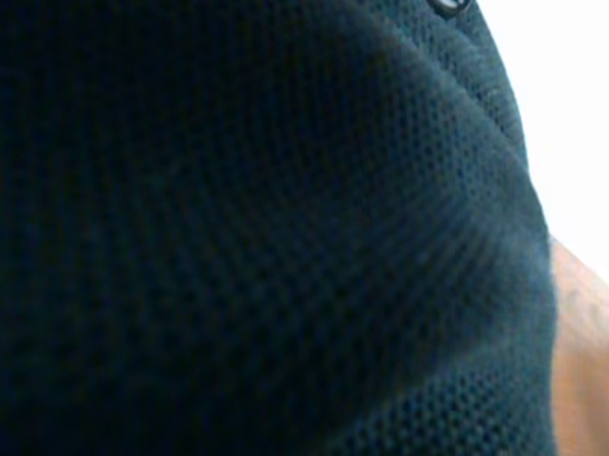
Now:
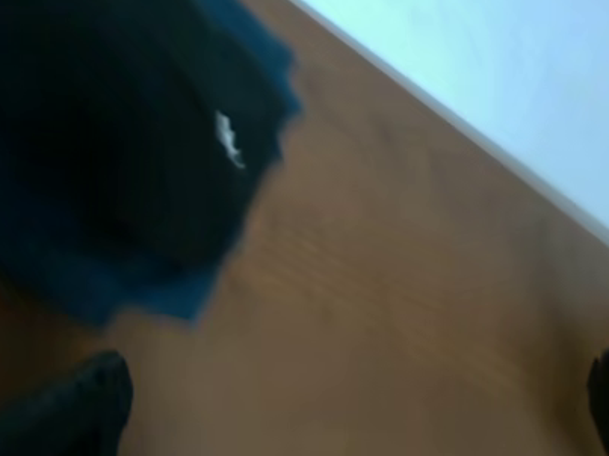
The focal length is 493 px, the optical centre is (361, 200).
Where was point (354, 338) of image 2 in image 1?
out of view
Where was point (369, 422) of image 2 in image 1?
out of view
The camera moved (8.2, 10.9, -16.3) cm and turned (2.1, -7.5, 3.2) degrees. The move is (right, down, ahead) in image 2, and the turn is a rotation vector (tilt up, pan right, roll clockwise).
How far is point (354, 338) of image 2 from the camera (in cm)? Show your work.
In image 1: out of view, so can't triangulate
Estimated depth ≈ 45.9 cm
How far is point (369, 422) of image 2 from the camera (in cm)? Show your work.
In image 1: out of view, so can't triangulate
Estimated depth ≈ 43.8 cm
